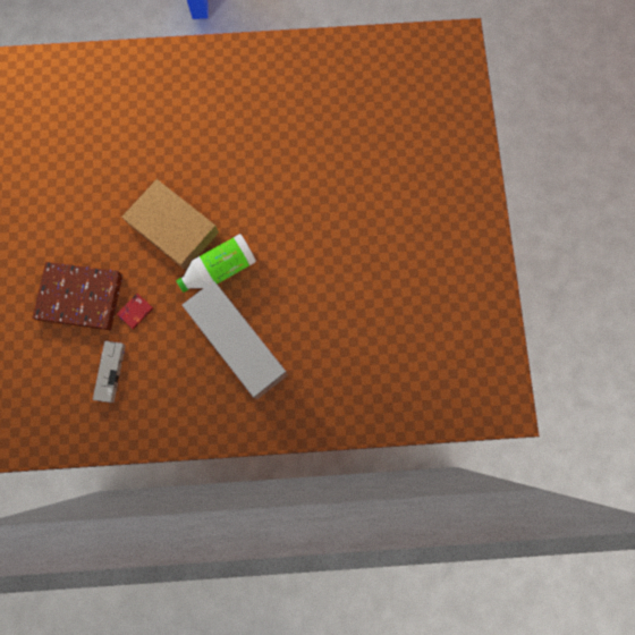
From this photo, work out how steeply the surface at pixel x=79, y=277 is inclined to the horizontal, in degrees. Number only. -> 0
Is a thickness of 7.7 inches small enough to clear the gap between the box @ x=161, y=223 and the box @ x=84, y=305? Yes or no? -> No
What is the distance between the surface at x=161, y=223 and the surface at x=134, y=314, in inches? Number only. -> 8.0
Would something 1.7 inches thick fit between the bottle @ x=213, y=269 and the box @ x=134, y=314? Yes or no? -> Yes
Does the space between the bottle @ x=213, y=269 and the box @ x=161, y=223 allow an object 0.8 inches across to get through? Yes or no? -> No
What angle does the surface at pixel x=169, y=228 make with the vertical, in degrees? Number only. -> 90
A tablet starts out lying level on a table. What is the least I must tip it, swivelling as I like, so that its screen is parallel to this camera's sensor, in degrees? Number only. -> 11
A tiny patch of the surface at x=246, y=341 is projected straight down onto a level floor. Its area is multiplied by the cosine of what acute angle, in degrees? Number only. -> 0
